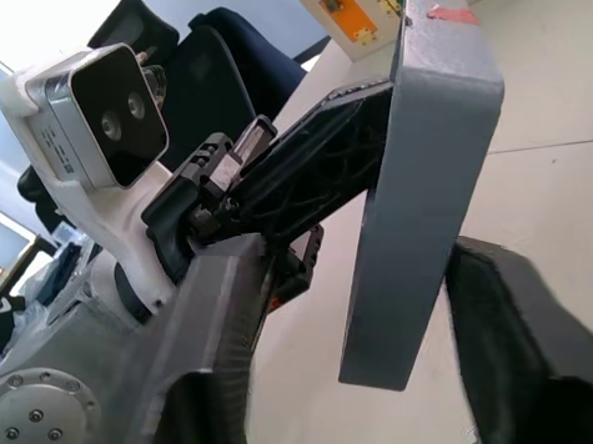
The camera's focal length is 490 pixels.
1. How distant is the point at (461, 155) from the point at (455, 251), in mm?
21 mm
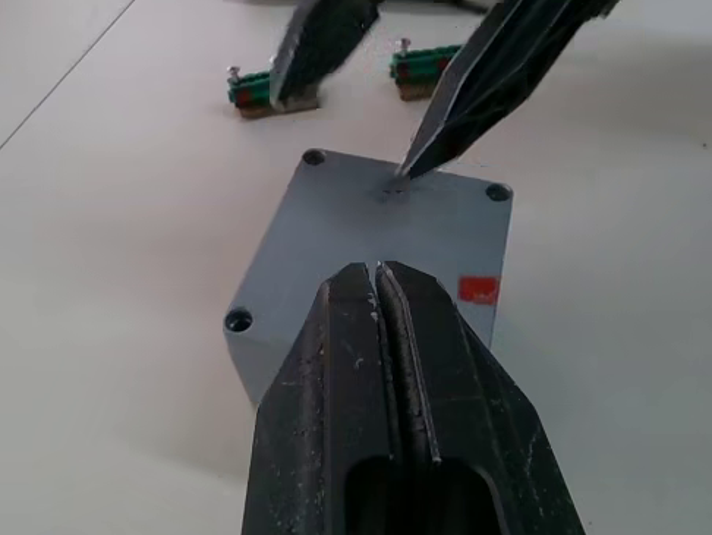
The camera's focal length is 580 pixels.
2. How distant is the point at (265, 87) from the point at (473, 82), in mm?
164 mm
